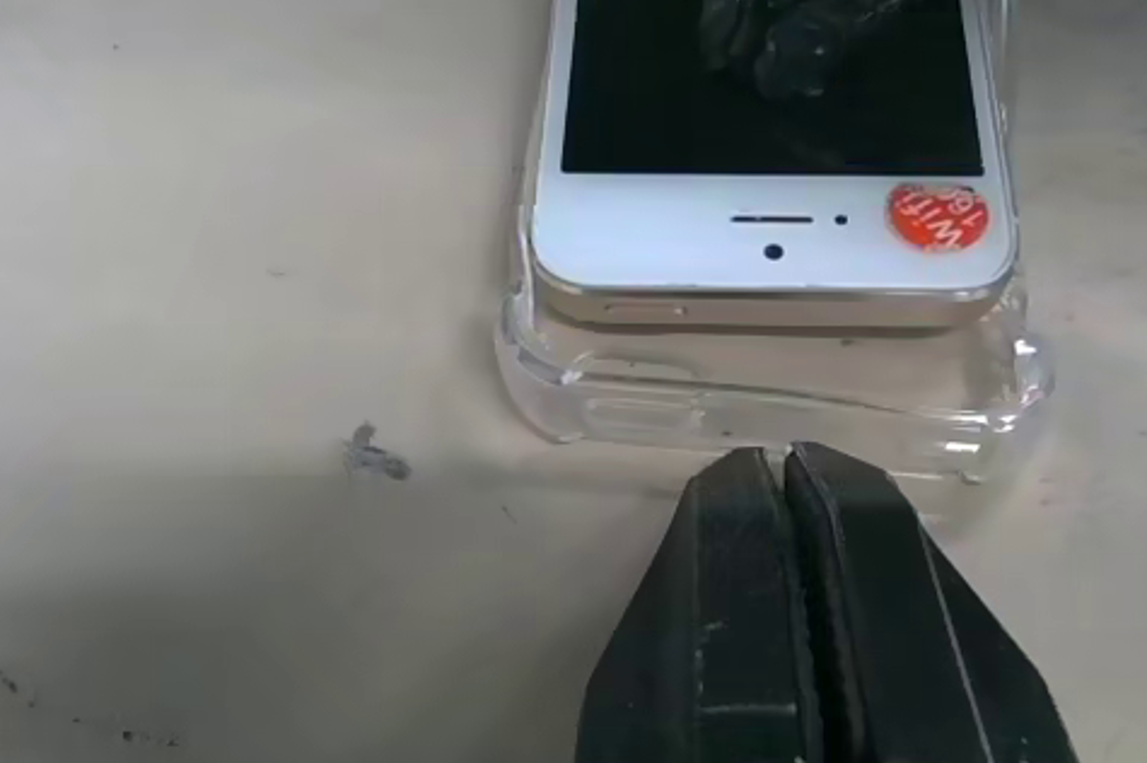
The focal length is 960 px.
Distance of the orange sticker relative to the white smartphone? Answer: 20 mm
